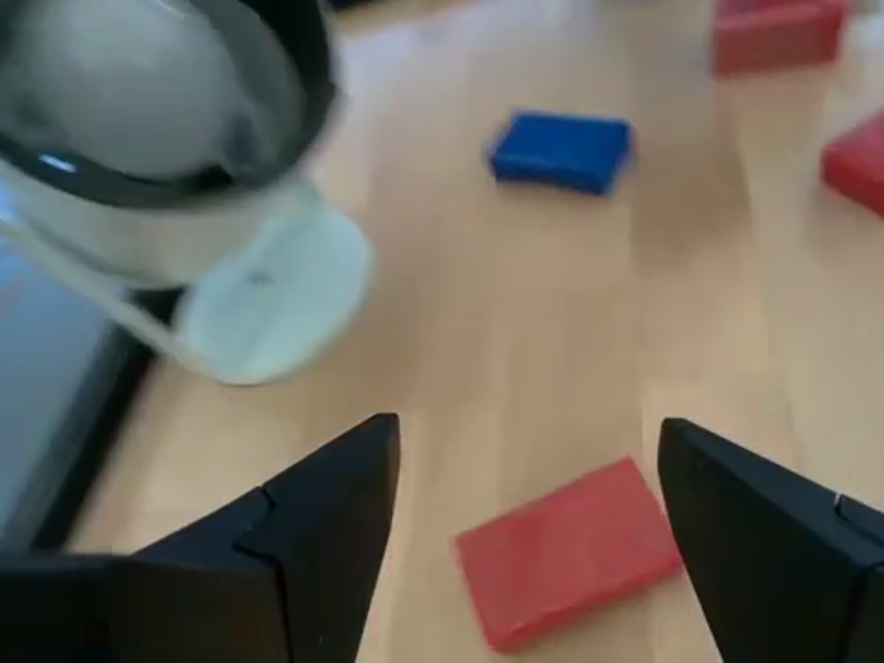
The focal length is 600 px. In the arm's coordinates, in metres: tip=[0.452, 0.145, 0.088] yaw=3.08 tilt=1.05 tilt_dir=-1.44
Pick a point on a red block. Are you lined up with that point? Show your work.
Red block: at (569, 551)
Where the gripper would land, going straight down: (594, 570)
Offset right in the image ≈ -0.006 m
Offset up in the image ≈ 0.006 m
Image right, in the arm's axes = (cos(yaw), sin(yaw)) = (cos(3.08), sin(3.08)) = (-0.998, 0.062)
Image up, in the arm's axes = (-sin(yaw), cos(yaw)) = (-0.062, -0.998)
Move = offset right · image right + offset up · image up = -0.006 · (-0.998, 0.062) + 0.006 · (-0.062, -0.998) = (0.006, -0.006) m
Goal = tip + move = (0.452, 0.145) + (0.006, -0.006) = (0.458, 0.139) m
Length of the move = √(0.006² + (-0.006)²) = 0.008 m
Lined up (within 0.02 m)? 0.008 < 0.02, so yes
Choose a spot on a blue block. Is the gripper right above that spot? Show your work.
Blue block: at (564, 150)
Where the gripper would land, going straight down: (594, 570)
Offset right in the image ≈ 0.011 m (measured parallel to the ground, though from here the point appears left of the landing spot)
Offset up in the image ≈ 0.185 m
Image right, in the arm's axes = (cos(yaw), sin(yaw)) = (cos(3.08), sin(3.08)) = (-0.998, 0.062)
Image up, in the arm's axes = (-sin(yaw), cos(yaw)) = (-0.062, -0.998)
Move = offset right · image right + offset up · image up = 0.011 · (-0.998, 0.062) + 0.185 · (-0.062, -0.998) = (-0.022, -0.184) m
Goal = tip + move = (0.452, 0.145) + (-0.022, -0.184) = (0.430, -0.039) m
Length of the move = √((-0.022)² + (-0.184)²) = 0.185 m
Lined up (within 0.02 m)? 0.185 ≥ 0.02, so no
